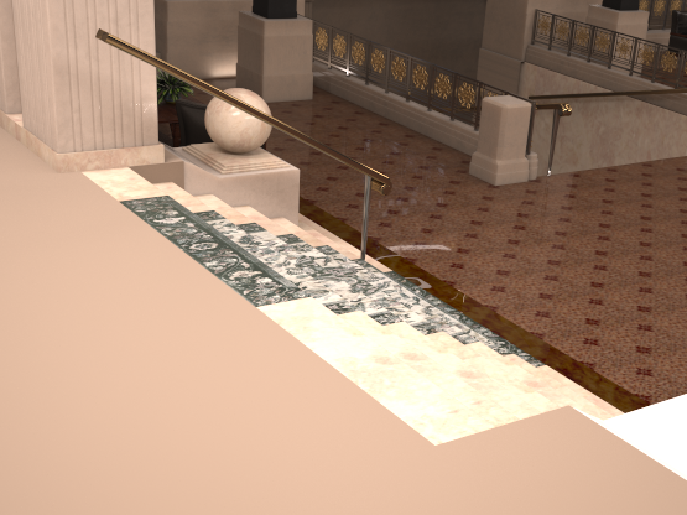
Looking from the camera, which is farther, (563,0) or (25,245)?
(563,0)

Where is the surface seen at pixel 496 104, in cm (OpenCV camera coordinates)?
(155, -152, 1111)

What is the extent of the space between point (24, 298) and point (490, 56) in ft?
44.3

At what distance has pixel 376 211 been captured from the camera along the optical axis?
10283mm

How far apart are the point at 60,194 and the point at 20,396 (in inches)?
105

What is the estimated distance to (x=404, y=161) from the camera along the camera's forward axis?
11.9 m

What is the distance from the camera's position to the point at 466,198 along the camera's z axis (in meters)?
10.8

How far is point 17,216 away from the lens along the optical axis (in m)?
6.76

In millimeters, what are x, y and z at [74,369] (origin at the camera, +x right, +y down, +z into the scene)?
(-1189, 505, 4968)

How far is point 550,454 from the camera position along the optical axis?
4.45 m

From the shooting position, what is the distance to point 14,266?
19.8 ft

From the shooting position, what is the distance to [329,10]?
78.5 ft

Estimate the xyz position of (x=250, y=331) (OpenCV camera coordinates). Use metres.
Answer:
(-0.45, 0.37, 5.43)

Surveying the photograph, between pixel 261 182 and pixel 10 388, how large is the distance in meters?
3.88

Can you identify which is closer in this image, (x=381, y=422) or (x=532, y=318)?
(x=381, y=422)

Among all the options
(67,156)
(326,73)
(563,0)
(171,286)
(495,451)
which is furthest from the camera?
(563,0)

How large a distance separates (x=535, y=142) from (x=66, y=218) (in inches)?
467

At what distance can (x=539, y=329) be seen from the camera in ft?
26.2

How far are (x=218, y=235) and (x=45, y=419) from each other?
2.29m

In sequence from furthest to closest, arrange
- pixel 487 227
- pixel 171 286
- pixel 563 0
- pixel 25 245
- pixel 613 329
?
pixel 563 0 → pixel 487 227 → pixel 613 329 → pixel 25 245 → pixel 171 286

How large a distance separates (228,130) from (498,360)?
305 centimetres

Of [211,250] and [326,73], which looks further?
[326,73]

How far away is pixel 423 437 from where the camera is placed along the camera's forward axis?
454cm
